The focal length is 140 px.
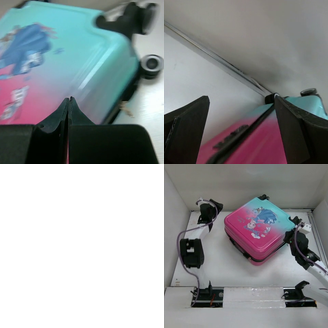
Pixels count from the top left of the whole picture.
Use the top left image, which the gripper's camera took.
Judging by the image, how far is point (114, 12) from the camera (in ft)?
1.844

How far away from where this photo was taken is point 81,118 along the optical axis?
8.8 centimetres

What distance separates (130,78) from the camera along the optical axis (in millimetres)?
254

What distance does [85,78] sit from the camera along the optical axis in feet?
0.616

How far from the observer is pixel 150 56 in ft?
1.224

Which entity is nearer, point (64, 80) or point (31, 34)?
point (64, 80)

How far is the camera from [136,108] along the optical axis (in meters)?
0.370

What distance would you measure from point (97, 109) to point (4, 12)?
54.3 cm

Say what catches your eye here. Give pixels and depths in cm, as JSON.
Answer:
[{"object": "luggage", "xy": [50, 58], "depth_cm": 22.9}]

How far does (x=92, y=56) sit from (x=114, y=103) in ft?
0.301

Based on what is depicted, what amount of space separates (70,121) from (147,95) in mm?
347

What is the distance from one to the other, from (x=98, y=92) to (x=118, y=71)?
0.157ft

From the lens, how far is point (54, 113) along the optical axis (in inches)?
3.88

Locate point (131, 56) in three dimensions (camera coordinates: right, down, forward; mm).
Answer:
(80, -42, 226)

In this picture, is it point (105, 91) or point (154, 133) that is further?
point (154, 133)

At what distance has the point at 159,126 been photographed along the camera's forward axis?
13.18 inches

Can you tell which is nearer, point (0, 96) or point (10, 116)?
point (10, 116)

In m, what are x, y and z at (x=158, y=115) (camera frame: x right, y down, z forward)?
(0.191, 0.085, 0.346)
